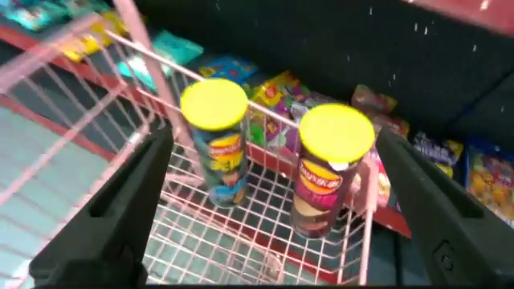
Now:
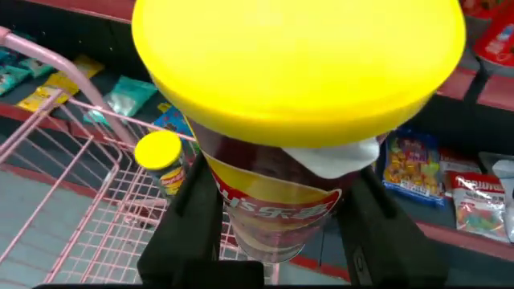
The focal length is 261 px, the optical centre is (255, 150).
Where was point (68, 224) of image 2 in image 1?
[81, 185]
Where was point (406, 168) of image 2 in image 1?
[493, 193]
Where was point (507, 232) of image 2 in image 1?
out of view
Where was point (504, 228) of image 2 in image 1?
out of view
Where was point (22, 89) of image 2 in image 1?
[56, 29]
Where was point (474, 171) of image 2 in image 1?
out of view
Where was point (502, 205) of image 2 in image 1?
out of view
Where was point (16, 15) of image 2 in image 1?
out of view
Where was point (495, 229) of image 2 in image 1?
out of view
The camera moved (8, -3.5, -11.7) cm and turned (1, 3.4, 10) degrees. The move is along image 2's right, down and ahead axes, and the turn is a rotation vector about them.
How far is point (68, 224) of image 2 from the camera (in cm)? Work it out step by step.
Match in image 1: (81, 185)
Lens distortion: small
Without the rotation = (81, 185) rotated by (-1, -3.4, -10) degrees = (67, 224)
Disparity in x = 67 - 68 = -1 px, too small to triangulate
Estimated depth ≈ 112.3 cm
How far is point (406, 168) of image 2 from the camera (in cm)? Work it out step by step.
Match in image 1: (493, 193)
Lens distortion: small
Without the rotation = (493, 193) rotated by (-1, -3.4, -10) degrees = (470, 157)
Disparity in x = 470 - 406 = 64 px
Pixels from centre = 470 - 255 = 215 px
Depth = (focal length × move right - pixels from centre × move ahead) / disparity = (261 × 8 - 215 × (-11.7)) / 64 = (2088 - (-2515.5)) / 64 = 4603.5 / 64 = 71.9 cm
